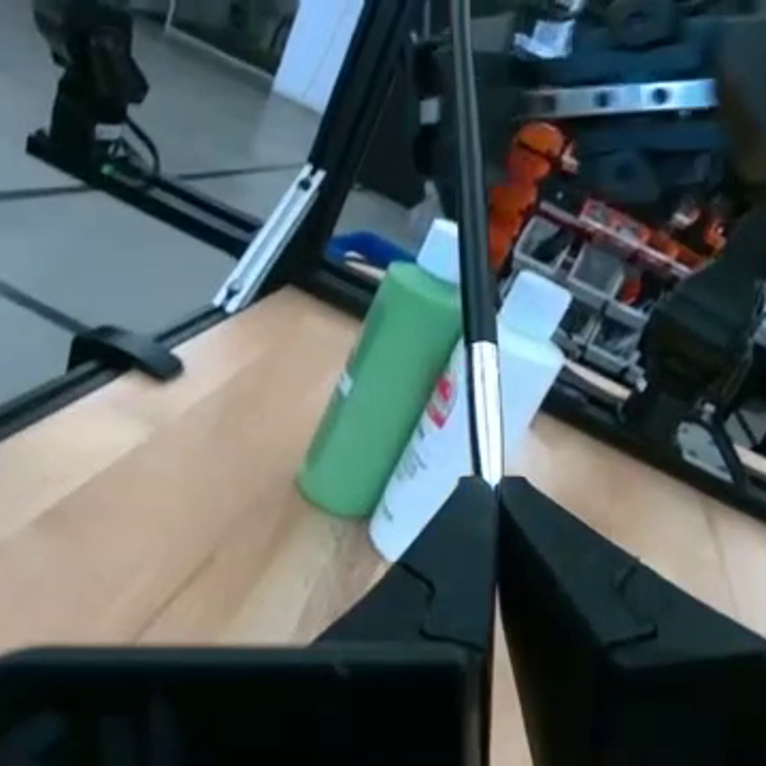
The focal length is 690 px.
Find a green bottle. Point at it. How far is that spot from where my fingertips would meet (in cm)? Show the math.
Where the fingertips would meet: pixel (489, 503), depth ≈ 10.9 cm
Green bottle: pixel (411, 326), depth ≈ 33.0 cm
Ahead = object depth − fingertip depth = 33.0 − 10.9 = 22.1 cm
Right of the fingertips ≈ -1.6 cm
Down from the fingertips ≈ -4.7 cm
Total distance = √(ahead² + right² + down²) = √(22.1² + (-1.6)² + (-4.7)²) = 22.7 cm
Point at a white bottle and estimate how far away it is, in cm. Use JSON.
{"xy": [435, 458], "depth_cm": 33.3}
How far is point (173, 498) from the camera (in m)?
0.334
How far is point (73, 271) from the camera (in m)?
2.276
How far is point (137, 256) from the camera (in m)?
2.577
